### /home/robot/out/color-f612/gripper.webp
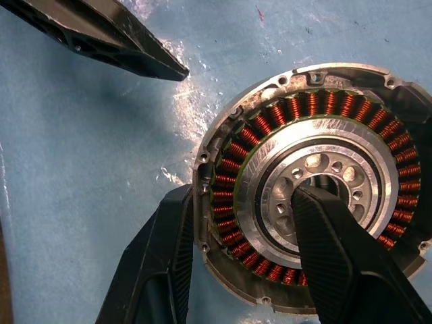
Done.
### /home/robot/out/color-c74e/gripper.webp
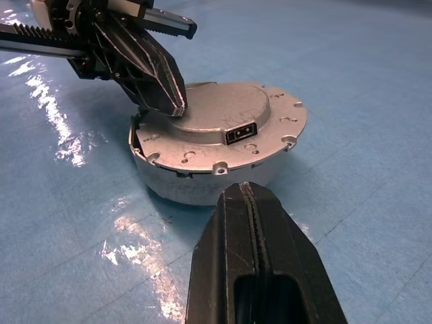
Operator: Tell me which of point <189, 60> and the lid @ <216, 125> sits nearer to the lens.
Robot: the lid @ <216, 125>
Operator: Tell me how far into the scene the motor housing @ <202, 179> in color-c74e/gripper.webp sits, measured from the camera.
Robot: about 12.0 cm
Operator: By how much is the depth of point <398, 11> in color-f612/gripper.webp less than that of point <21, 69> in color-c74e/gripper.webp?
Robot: 15.0 cm
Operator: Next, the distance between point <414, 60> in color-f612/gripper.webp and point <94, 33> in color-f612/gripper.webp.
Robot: about 18.3 cm
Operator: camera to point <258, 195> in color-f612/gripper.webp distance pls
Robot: about 10.1 cm
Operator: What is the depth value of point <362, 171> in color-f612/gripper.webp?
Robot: about 10.0 cm
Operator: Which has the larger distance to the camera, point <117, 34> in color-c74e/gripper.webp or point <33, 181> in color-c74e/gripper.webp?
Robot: point <33, 181> in color-c74e/gripper.webp
